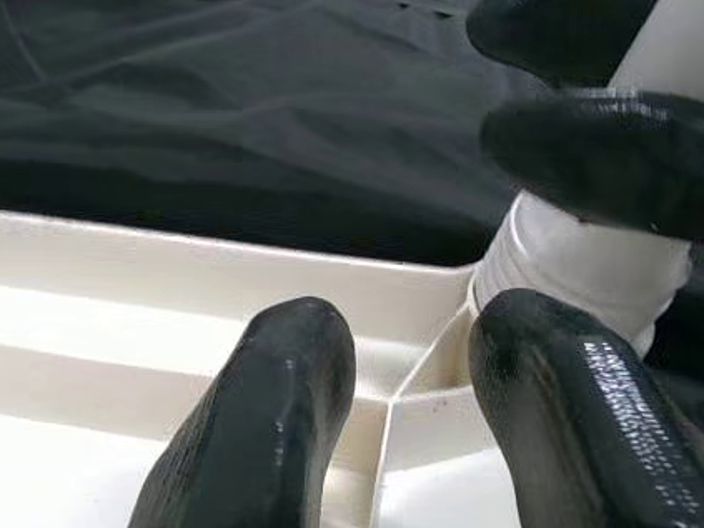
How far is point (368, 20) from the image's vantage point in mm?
435

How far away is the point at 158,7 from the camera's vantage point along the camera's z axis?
16.96 inches

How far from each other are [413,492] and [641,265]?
78 millimetres

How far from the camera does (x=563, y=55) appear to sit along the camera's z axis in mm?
174

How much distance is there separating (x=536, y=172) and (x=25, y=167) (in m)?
0.22

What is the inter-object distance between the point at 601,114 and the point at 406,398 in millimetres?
79

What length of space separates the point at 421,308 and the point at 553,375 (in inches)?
5.43

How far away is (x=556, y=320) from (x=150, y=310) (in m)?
0.17

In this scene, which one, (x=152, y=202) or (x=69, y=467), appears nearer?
(x=69, y=467)

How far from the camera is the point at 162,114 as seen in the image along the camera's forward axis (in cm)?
31.8

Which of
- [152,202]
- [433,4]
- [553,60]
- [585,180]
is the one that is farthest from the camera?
[433,4]

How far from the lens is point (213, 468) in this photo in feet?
0.20

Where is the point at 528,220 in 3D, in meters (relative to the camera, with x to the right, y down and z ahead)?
(0.042, -0.010, 0.157)

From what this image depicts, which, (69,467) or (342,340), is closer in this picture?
(342,340)

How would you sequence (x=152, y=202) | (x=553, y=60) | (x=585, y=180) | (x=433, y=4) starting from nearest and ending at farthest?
(x=585, y=180), (x=553, y=60), (x=152, y=202), (x=433, y=4)

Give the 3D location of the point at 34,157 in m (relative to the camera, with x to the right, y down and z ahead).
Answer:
(-0.130, -0.044, 0.279)

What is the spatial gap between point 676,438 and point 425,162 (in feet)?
0.82

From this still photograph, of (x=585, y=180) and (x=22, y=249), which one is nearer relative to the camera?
(x=585, y=180)

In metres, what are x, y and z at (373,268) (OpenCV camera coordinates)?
(0.007, 0.002, 0.208)

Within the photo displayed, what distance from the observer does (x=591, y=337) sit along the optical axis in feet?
0.24

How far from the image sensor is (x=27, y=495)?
0.17 m

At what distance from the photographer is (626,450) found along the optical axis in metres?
0.06

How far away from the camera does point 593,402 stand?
6.4cm
